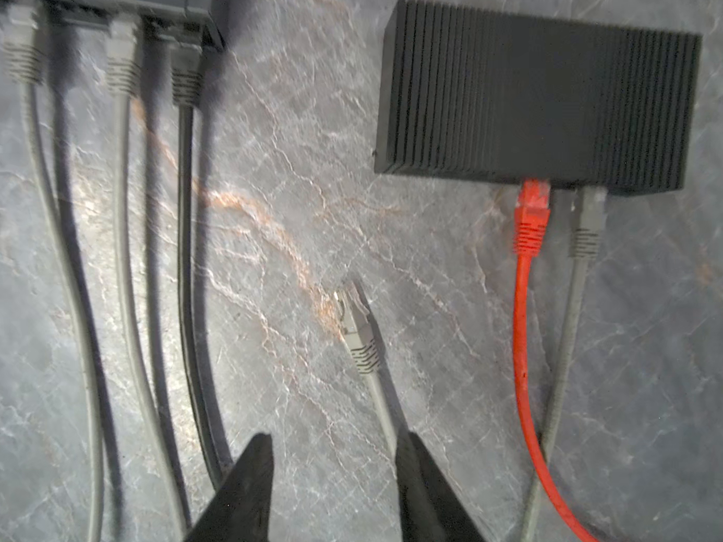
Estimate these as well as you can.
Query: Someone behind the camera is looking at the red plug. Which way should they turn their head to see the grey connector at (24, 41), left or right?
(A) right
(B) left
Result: B
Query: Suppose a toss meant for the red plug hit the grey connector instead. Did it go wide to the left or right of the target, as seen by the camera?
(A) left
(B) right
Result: A
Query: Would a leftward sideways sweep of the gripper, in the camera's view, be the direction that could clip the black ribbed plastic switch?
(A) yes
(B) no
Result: B
